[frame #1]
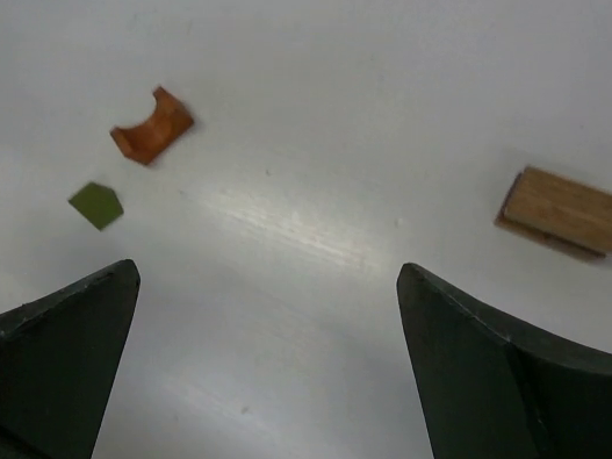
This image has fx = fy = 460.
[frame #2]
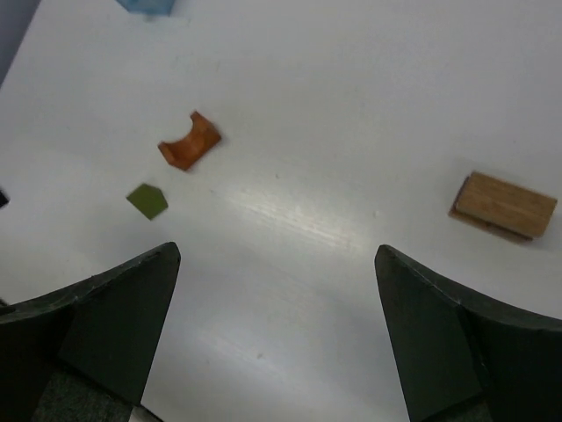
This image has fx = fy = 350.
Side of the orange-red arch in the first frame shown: left.
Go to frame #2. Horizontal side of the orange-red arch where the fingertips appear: right
